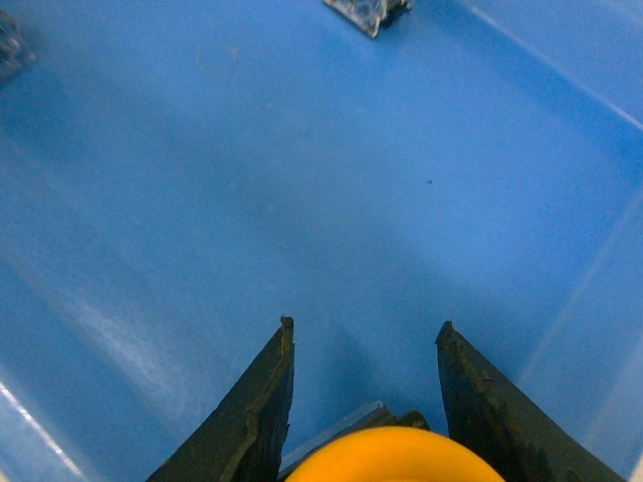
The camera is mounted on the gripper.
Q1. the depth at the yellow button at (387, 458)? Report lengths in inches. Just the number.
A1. 2.5

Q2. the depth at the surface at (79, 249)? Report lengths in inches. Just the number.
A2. 5.4

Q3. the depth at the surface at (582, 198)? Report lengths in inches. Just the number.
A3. 6.2

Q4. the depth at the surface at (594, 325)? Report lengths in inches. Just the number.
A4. 5.5

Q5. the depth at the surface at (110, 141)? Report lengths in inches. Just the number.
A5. 5.9

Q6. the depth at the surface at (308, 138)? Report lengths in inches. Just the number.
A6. 6.2

